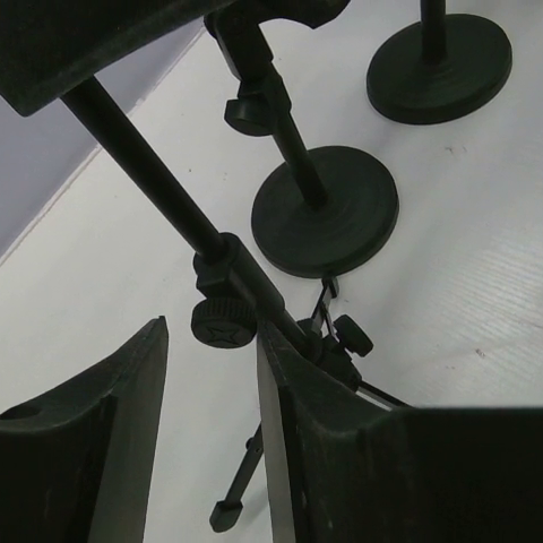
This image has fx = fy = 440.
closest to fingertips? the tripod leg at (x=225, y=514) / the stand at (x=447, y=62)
The tripod leg.

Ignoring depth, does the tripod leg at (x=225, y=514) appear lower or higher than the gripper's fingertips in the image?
In the image, the tripod leg at (x=225, y=514) appears lower than the gripper's fingertips.

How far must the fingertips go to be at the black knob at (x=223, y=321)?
My estimate: 0.8 centimeters.

